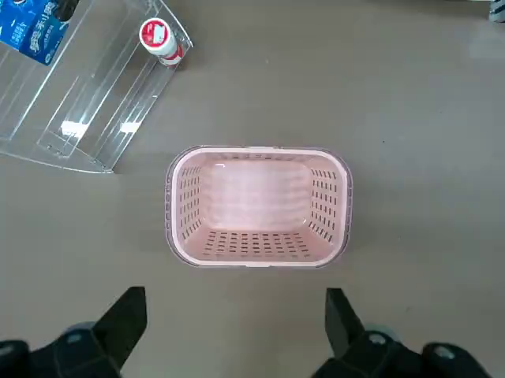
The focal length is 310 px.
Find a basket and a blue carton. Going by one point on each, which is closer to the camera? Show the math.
Basket: pixel (256, 206), depth ≈ 66.7 cm
Blue carton: pixel (34, 30), depth ≈ 38.3 cm
Compare the depths: 38.3 < 66.7
Closer to the camera: blue carton
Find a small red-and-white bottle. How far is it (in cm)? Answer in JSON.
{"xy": [162, 40], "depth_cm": 51.1}
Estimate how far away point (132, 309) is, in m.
0.13
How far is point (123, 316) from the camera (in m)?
0.12
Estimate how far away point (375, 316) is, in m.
0.71
